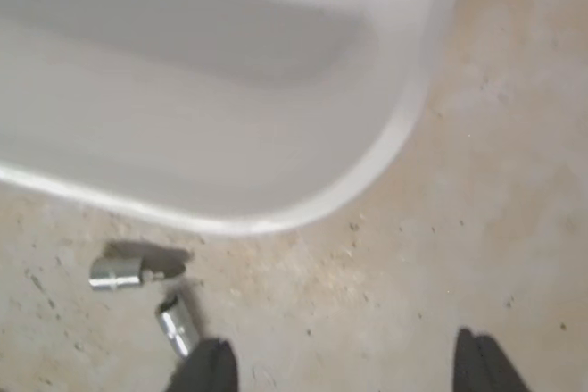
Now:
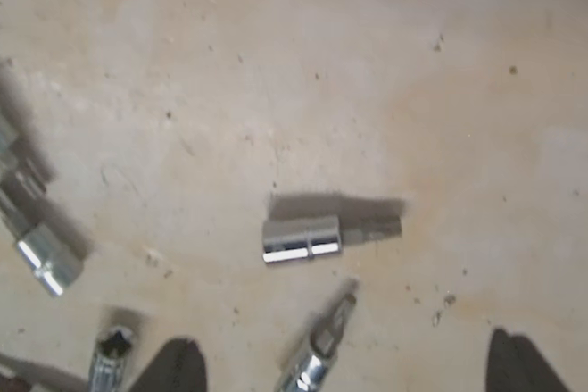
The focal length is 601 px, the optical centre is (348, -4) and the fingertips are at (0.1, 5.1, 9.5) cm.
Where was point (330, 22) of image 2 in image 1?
[433, 279]
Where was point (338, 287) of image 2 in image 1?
out of view
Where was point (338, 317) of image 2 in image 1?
out of view
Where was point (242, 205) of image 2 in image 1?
out of view
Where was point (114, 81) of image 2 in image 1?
[273, 305]
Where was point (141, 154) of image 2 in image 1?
[284, 359]
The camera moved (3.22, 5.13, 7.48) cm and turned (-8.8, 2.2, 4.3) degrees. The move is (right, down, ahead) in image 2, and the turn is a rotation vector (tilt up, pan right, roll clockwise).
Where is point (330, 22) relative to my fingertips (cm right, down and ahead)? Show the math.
Same point in image 1: (433, 279)
Lens distortion: small, but non-square pixels can throw off triangulation
Depth by eye ~ 15.1 cm
Right of the camera = (x - centre x) * depth / focal length = (330 - 348) * 15.1 / 601 = -0.5 cm
Down from the camera = (y - centre y) * depth / focal length = (22 - (-4)) * 15.1 / 601 = 0.7 cm
Offset = (right, down, depth) - fingertips = (-0.5, 0.7, 15.1) - (0.1, 5.1, 9.5) = (-0.6, -4.4, 5.6) cm
Between the fingers? no
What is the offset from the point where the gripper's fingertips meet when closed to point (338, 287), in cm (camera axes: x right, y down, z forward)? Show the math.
Same point in image 1: out of view, so can't triangulate
Depth by eye ~ 17.5 cm
Right of the camera ~ -0.3 cm
Down from the camera ~ 7.9 cm
Offset = (right, down, depth) - fingertips = (-0.3, 7.9, 17.5) - (0.1, 5.1, 9.5) = (-0.4, 2.8, 8.0) cm
Between the fingers? no
